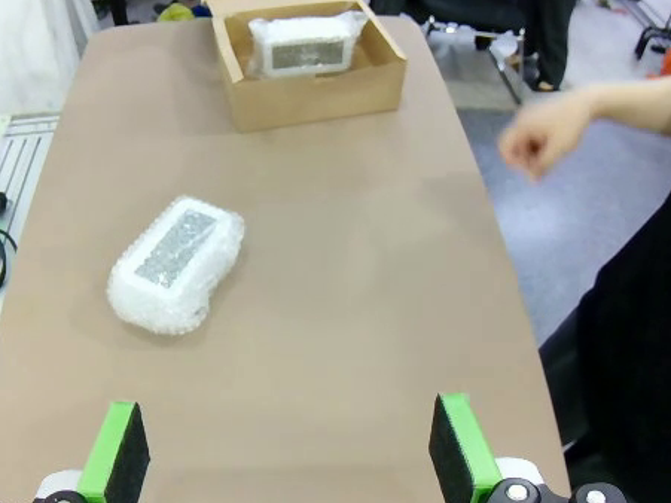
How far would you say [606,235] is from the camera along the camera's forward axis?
1.901 meters

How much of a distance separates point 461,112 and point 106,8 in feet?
6.124

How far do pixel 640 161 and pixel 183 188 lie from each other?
2234 millimetres

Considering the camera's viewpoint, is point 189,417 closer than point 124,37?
Yes

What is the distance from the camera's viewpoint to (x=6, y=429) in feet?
1.490

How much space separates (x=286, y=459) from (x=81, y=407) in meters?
0.210

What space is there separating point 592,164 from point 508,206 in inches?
21.63

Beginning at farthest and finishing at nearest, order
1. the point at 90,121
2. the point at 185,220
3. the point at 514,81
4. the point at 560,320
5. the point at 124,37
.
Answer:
the point at 514,81, the point at 560,320, the point at 124,37, the point at 90,121, the point at 185,220

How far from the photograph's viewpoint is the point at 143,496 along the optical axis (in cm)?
43.8

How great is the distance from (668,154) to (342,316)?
240.7cm

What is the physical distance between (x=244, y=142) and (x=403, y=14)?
1903 mm

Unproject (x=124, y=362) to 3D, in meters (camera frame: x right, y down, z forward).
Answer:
(-0.213, 0.113, 0.515)

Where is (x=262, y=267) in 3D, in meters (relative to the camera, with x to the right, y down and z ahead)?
(-0.080, 0.017, 0.598)

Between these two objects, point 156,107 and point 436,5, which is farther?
point 436,5

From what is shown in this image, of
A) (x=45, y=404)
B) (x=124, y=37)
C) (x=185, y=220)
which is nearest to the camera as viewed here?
(x=45, y=404)

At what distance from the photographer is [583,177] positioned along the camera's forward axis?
207.2 centimetres

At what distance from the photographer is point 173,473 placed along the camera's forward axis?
45.5 centimetres

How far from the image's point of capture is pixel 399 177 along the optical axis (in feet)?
2.290

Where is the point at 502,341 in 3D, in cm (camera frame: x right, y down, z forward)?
(18.2, 9.6, 56.6)

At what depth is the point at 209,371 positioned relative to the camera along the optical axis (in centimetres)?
51.9

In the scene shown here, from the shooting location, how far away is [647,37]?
2.686m

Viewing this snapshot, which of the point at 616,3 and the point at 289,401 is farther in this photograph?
the point at 616,3

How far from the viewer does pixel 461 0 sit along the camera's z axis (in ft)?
6.601
